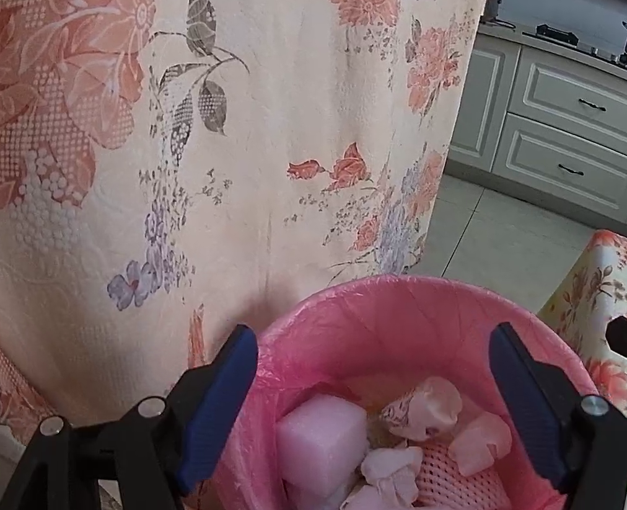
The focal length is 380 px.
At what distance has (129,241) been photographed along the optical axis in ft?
0.433

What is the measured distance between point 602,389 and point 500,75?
1.537 meters

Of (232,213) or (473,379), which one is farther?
(473,379)

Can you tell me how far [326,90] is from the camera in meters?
0.262

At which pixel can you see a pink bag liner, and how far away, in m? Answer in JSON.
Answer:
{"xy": [314, 322], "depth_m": 0.276}

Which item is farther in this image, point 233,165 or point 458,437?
point 458,437

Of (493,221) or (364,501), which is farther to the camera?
(493,221)

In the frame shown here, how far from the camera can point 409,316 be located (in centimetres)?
30.7

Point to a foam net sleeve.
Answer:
(463, 483)

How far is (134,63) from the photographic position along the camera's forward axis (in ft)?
0.366

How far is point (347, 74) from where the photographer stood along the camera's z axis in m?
0.266

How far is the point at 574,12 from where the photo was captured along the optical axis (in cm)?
134.3

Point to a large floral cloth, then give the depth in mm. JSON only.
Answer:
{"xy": [159, 72], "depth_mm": 138}

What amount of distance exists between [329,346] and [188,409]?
23.0 centimetres

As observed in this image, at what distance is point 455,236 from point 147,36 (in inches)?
57.92

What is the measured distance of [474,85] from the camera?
4.854 ft

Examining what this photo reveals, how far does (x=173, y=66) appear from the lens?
5.92 inches

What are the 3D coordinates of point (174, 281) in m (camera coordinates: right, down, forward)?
(-0.069, 0.013, 0.180)

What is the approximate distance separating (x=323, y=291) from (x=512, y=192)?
1.699 meters

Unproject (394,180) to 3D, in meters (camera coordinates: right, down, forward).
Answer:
(0.099, -0.092, 0.458)
